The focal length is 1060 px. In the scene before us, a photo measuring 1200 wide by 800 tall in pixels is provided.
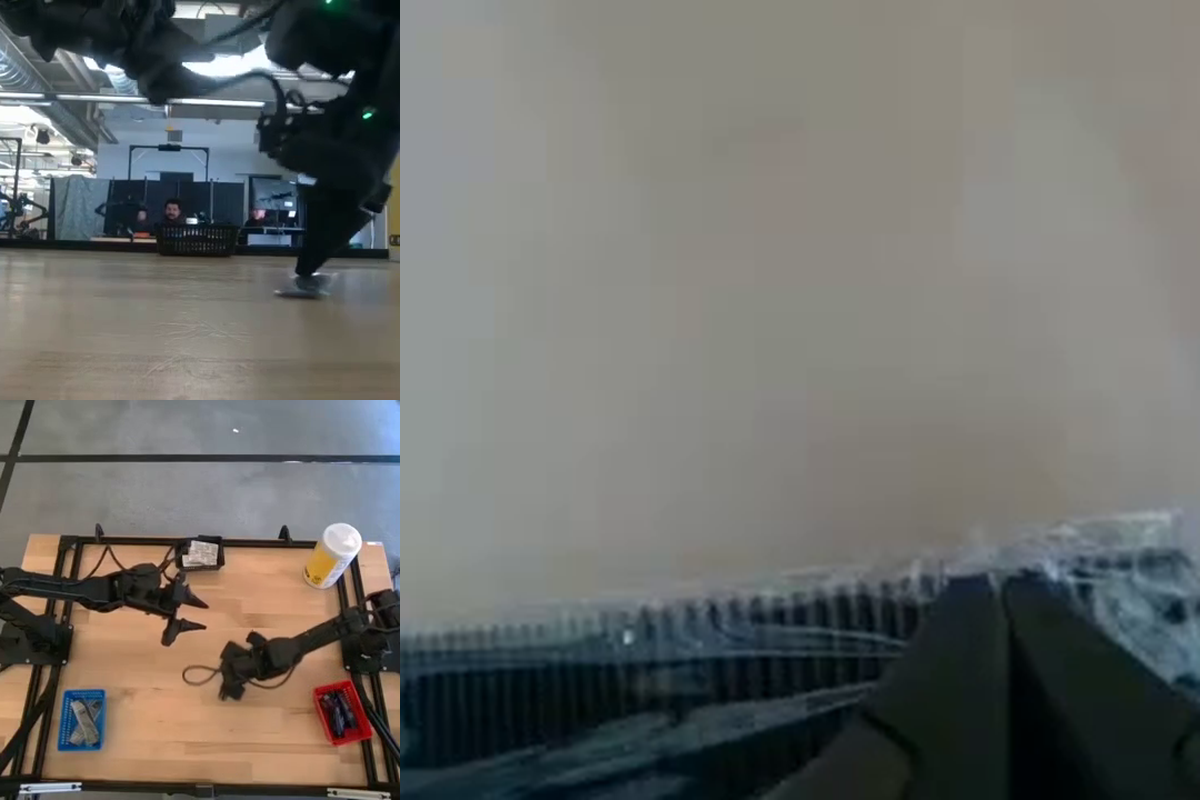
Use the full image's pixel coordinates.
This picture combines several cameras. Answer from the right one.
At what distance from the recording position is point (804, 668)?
9.9cm

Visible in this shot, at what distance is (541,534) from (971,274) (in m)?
0.046

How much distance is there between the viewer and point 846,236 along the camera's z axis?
10.0cm

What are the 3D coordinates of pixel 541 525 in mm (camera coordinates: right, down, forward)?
(-23, 11, 97)

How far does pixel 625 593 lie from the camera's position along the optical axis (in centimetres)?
9.8

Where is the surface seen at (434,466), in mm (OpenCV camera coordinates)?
(-32, 6, 98)

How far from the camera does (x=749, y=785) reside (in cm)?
9.9

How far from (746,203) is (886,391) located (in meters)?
0.022

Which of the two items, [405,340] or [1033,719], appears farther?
[405,340]

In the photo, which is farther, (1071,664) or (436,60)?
(436,60)

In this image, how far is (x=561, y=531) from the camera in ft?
0.318

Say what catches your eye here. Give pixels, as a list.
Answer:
- clear wrapper (573, 719)

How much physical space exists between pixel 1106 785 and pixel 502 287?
69 millimetres

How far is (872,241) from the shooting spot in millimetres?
100

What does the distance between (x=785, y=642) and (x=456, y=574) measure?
3.0 centimetres

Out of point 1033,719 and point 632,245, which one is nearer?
point 1033,719

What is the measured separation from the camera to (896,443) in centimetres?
9.8

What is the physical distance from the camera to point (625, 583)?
0.097 metres
